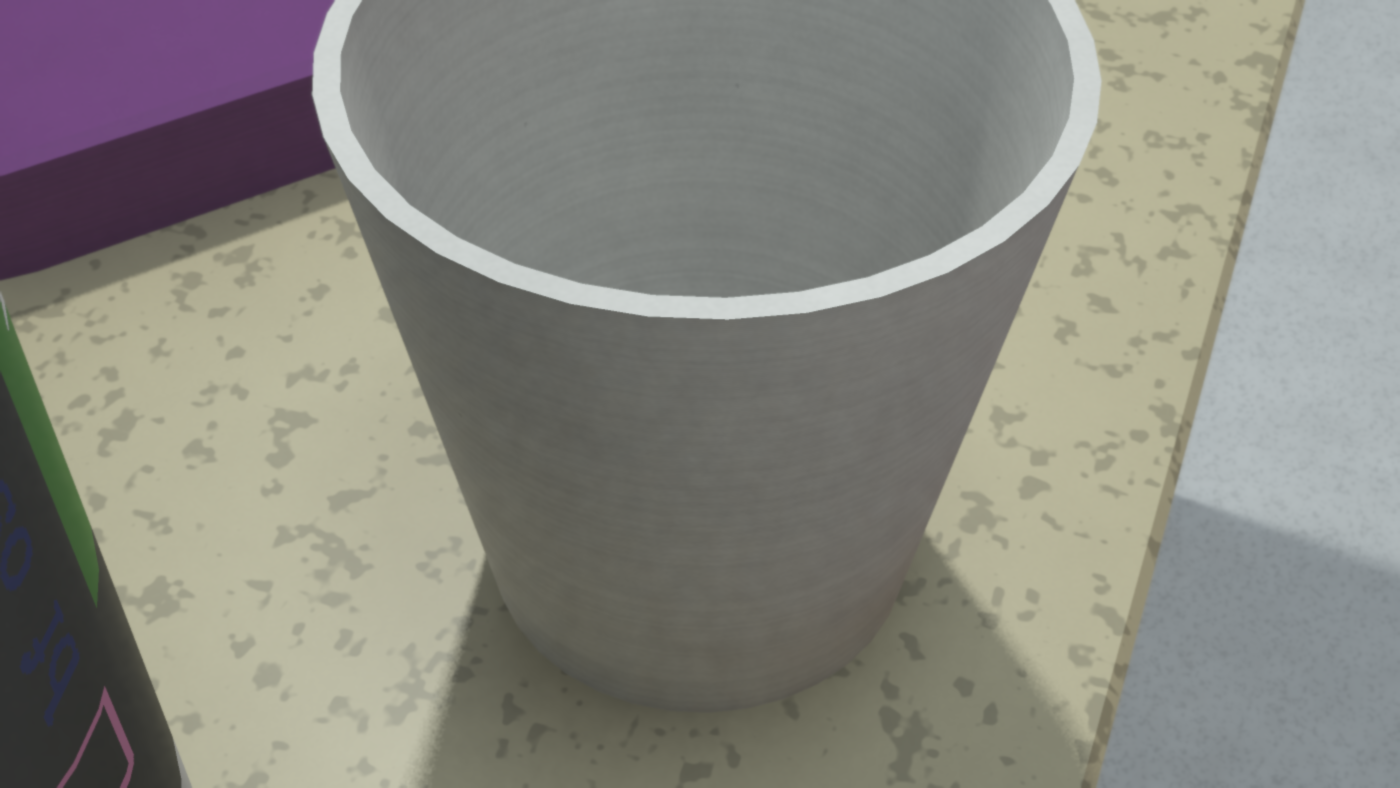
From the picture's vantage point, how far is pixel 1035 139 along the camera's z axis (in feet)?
0.686

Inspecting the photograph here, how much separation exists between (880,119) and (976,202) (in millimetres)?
21

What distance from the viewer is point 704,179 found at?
0.845 ft

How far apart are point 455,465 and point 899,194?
0.073 meters

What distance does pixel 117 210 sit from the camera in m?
0.304

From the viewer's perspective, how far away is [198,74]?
1.108ft

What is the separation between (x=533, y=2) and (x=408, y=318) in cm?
5.7

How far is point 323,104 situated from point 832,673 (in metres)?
0.109

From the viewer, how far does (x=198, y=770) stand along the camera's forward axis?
0.776ft

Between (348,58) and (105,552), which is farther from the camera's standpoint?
(105,552)

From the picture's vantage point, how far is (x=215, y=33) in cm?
34.7

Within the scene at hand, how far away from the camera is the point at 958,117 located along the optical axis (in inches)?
9.02

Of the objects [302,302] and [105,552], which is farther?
[302,302]

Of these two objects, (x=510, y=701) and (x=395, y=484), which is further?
(x=395, y=484)

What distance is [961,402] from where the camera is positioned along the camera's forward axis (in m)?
0.205

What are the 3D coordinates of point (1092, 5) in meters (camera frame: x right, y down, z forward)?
(0.081, -0.080, 0.362)

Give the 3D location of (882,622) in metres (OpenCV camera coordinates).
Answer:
(0.026, 0.033, 0.252)
